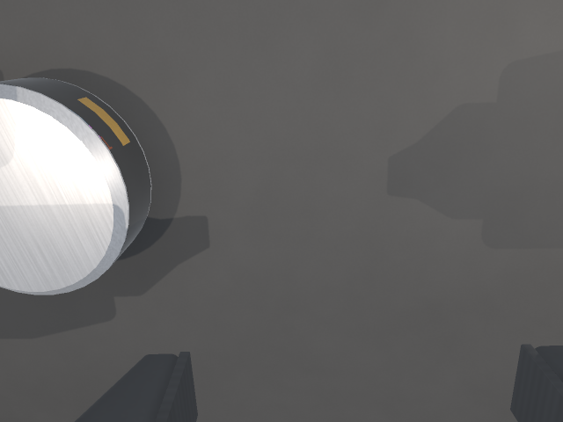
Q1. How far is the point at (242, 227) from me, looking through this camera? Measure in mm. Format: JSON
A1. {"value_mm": 202}

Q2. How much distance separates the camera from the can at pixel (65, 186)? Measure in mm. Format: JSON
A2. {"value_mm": 162}

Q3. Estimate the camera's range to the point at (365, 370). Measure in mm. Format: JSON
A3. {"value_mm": 228}

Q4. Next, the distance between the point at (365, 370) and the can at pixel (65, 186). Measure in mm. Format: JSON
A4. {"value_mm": 165}

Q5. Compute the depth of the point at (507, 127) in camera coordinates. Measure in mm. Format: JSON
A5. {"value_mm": 180}

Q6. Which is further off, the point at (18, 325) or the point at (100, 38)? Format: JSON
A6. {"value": "point at (18, 325)"}

